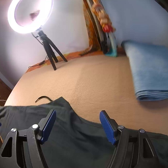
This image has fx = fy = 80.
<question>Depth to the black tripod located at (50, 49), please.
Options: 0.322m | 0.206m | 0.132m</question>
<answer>0.322m</answer>
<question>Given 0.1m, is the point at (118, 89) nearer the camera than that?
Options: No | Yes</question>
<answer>No</answer>
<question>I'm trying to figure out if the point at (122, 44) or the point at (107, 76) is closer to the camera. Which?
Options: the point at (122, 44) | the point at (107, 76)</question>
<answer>the point at (107, 76)</answer>
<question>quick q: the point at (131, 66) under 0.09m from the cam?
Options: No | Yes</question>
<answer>No</answer>
